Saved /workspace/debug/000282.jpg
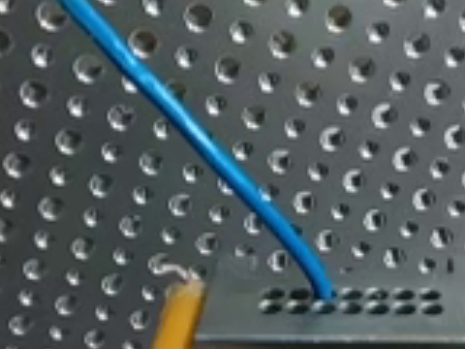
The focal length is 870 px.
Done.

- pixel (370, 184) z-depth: 32 centimetres
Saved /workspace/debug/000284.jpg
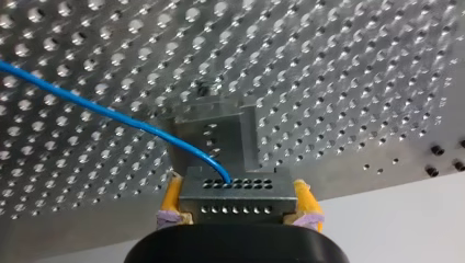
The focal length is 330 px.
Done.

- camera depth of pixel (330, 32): 25 centimetres
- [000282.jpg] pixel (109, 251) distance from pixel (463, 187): 13 centimetres
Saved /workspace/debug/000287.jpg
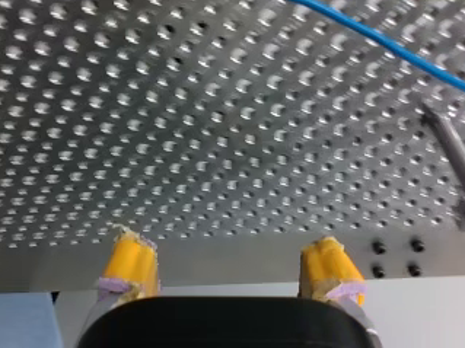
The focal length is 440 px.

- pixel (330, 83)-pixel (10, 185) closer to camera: Pixel (330, 83)
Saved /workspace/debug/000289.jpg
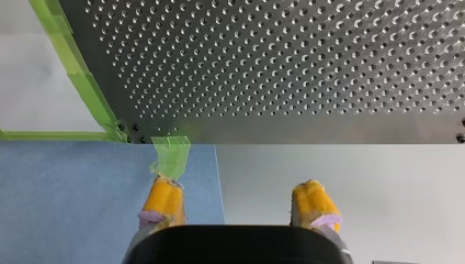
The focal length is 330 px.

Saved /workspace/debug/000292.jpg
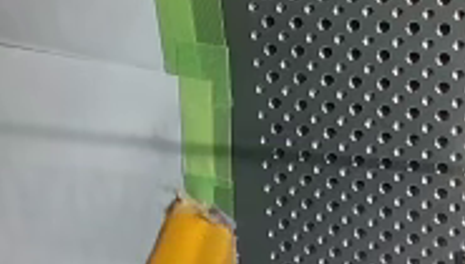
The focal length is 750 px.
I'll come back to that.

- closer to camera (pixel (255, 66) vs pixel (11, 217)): Pixel (255, 66)
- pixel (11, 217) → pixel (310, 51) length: 34 centimetres
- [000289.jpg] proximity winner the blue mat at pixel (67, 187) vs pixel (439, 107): Pixel (439, 107)
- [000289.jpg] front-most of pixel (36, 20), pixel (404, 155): Pixel (36, 20)
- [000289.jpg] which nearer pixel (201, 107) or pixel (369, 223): Pixel (201, 107)
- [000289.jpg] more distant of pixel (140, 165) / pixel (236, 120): Pixel (140, 165)
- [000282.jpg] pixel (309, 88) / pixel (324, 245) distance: 7 centimetres
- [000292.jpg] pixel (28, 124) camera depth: 65 centimetres
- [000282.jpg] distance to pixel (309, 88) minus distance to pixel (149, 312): -5 centimetres
